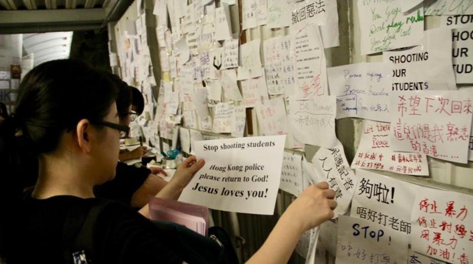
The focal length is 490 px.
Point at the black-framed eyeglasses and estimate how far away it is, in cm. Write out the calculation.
Location: (116, 127)
Opposite edges: (96, 121), (129, 131)
Span in the image = √((129 − 96)² + (131 − 121)²) = 34 px
True span ≈ 11.0 cm
Distance = focal length × true span / span in the image = 490 × 11.0 / 34 = 158.5 cm
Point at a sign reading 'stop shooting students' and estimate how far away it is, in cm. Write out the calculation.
Location: (424, 64)
Opposite edges: (392, 83), (450, 49)
Span in the image = √((450 − 392)² + (83 − 49)²) = 67 px
True span ≈ 19.8 cm
Distance = focal length × true span / span in the image = 490 × 19.8 / 67 = 144.8 cm
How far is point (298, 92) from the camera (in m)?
1.92
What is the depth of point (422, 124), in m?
1.47
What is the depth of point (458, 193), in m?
1.42
